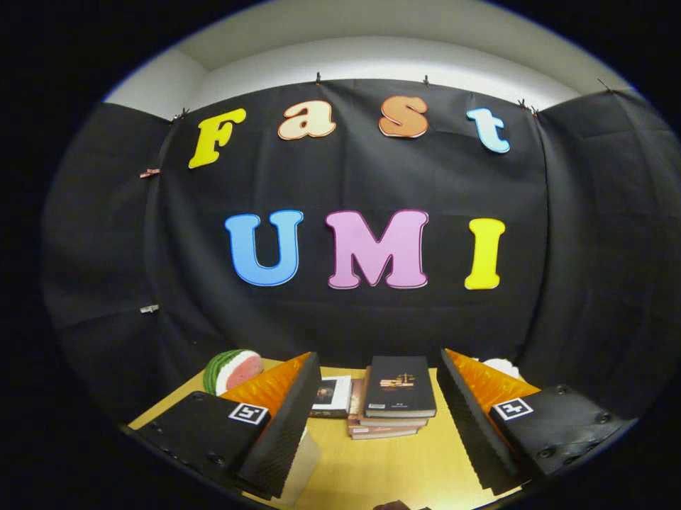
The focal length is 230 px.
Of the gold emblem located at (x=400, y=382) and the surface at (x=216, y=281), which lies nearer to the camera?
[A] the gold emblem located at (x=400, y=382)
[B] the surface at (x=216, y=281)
[A] the gold emblem located at (x=400, y=382)
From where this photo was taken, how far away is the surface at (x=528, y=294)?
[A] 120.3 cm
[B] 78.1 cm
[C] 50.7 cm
[B] 78.1 cm
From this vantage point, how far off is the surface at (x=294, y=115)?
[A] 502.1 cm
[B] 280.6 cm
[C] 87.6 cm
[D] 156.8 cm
[C] 87.6 cm
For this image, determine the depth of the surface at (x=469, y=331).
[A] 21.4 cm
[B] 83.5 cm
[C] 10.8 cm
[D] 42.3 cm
[B] 83.5 cm
